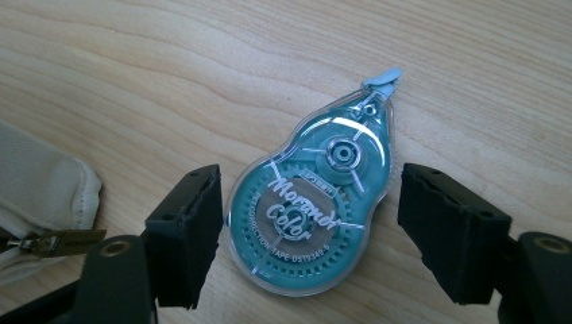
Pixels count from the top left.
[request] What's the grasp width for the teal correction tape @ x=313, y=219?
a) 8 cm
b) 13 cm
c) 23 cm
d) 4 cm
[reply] d) 4 cm
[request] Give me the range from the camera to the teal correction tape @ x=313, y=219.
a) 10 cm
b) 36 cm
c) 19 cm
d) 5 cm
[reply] a) 10 cm
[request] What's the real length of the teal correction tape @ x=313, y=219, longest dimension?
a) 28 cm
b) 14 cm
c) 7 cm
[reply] c) 7 cm
